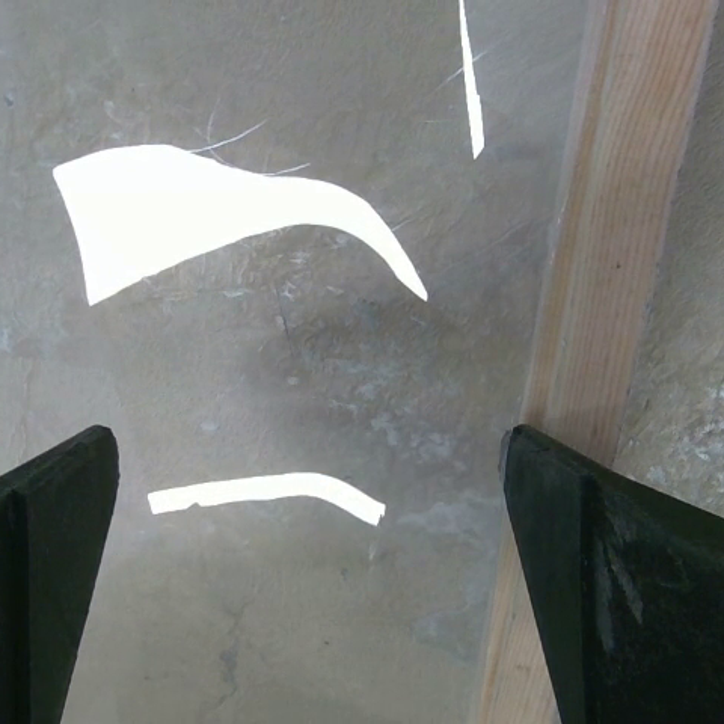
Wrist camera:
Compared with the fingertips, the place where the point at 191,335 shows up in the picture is higher.
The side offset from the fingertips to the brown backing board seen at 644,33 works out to 6.5 centimetres to the right.
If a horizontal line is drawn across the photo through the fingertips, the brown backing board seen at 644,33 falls above it.
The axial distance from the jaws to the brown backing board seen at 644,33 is 4.8 centimetres.
